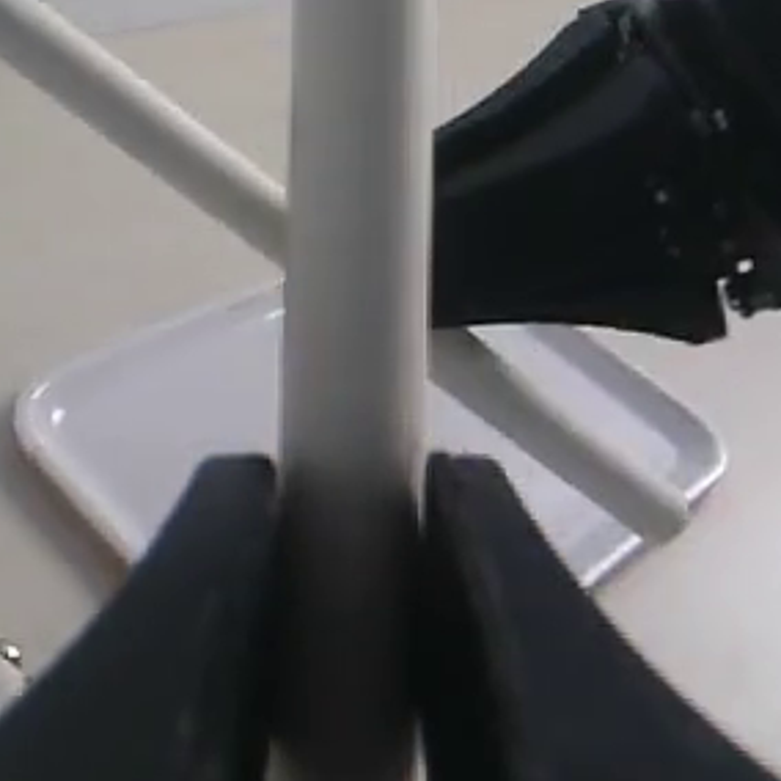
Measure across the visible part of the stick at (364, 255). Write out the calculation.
True size ≈ 1.1 cm
Edges: (287, 253), (430, 258)
Apparent size = √((430 − 287)² + (258 − 253)²) = 143 px
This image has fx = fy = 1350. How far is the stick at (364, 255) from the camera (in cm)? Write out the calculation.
Distance = focal length × true size ÷ apparent size = 1350 × 1.1 ÷ 143 = 10.4 cm
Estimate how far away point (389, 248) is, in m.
0.106
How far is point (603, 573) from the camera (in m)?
0.523
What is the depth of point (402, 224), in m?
0.107
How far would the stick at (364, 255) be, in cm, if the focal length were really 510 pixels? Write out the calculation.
Distance = focal length × true size ÷ apparent size = 510 × 1.1 ÷ 143 = 3.9 cm
